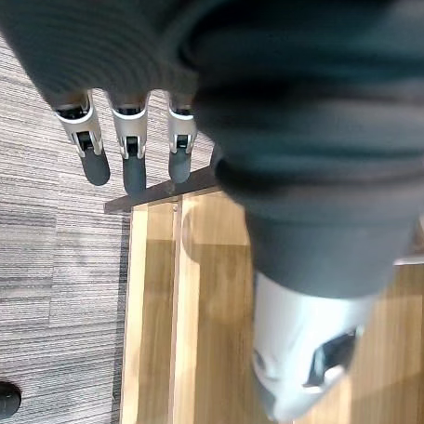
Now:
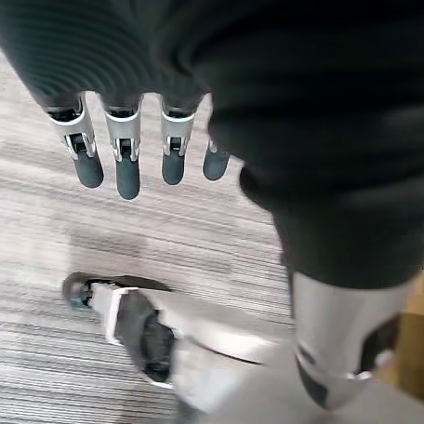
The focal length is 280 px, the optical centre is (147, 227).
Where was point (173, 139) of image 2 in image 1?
on the gripper
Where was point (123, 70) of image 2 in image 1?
on the gripper
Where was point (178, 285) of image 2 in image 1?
[9, 243]
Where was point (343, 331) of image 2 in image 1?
on the gripper
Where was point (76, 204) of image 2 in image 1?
out of view
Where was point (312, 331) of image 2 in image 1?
on the gripper
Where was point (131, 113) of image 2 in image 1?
on the gripper
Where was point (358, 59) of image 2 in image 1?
on the gripper
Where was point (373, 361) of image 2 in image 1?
on the gripper
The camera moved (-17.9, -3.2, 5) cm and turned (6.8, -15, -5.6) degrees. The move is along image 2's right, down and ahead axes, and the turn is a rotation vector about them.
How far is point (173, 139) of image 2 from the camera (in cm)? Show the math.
In image 1: it moves with the camera, so can't triangulate
Depth by eye ≈ 15.7 cm
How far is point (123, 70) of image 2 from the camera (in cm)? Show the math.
In image 1: it moves with the camera, so can't triangulate
Depth by eye ≈ 7.2 cm
